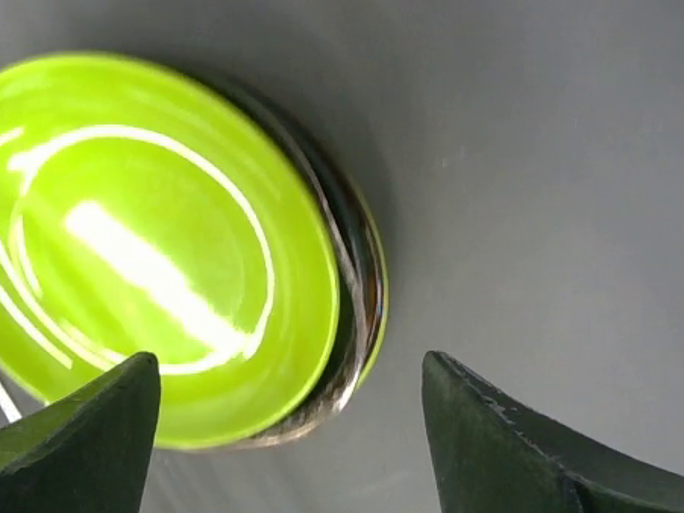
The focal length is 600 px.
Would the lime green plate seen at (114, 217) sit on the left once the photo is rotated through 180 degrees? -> No.
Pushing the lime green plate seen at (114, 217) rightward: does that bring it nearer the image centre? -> Yes.
